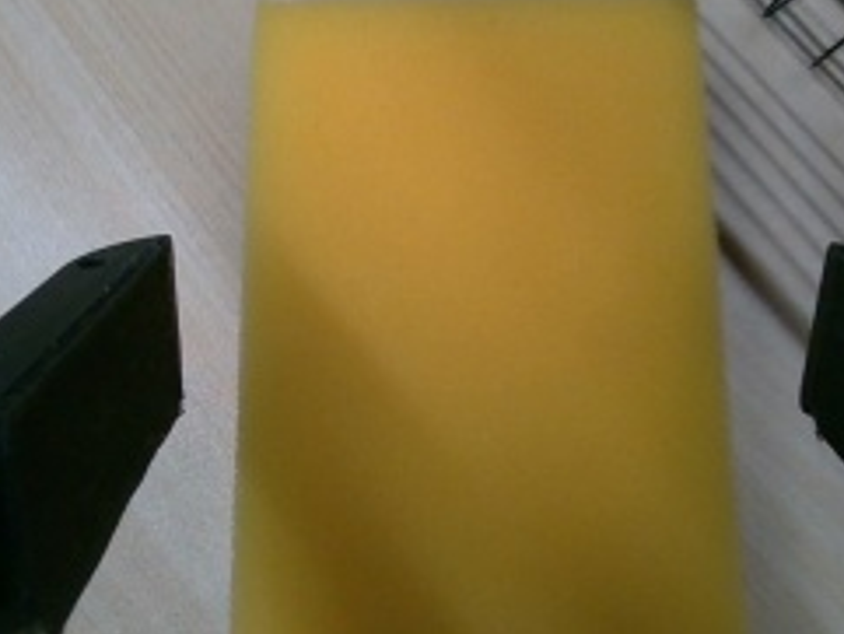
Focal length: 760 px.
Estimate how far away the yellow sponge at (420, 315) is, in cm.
11.0
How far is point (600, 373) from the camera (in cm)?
10.7
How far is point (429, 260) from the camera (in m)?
0.11
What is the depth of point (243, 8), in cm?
15.1
